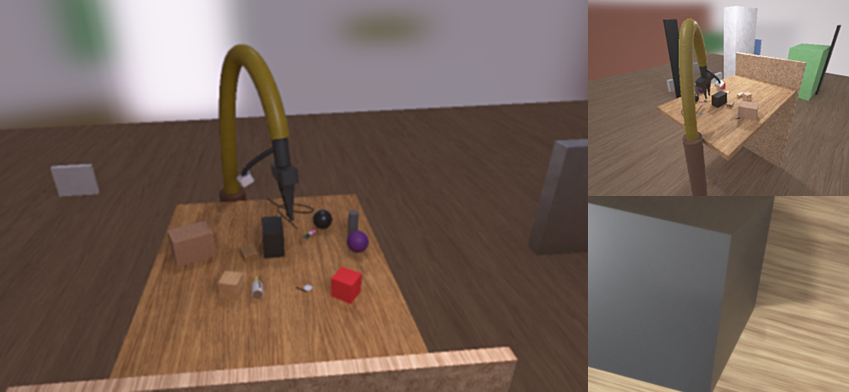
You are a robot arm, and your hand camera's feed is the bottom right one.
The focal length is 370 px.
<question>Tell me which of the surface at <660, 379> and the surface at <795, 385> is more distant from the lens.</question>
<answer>the surface at <795, 385></answer>
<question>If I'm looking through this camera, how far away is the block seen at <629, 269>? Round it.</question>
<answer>approx. 0.11 meters</answer>
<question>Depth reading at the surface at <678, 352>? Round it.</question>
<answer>approx. 0.12 meters</answer>
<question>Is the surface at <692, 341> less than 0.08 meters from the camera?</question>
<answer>nope</answer>
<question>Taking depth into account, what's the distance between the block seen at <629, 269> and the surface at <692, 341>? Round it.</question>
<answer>approx. 0.03 meters</answer>
